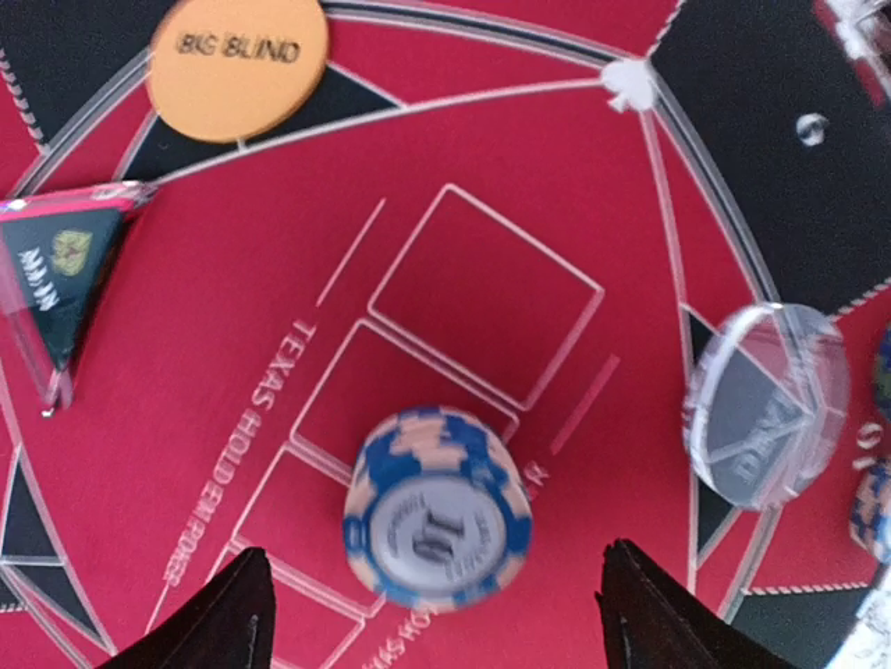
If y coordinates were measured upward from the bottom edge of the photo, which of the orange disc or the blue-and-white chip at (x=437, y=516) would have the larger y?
the orange disc

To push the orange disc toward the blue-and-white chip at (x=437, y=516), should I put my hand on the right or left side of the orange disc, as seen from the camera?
left

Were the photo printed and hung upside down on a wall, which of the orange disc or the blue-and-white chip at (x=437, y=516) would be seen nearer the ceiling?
the blue-and-white chip

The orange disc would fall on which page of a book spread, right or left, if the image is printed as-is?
left

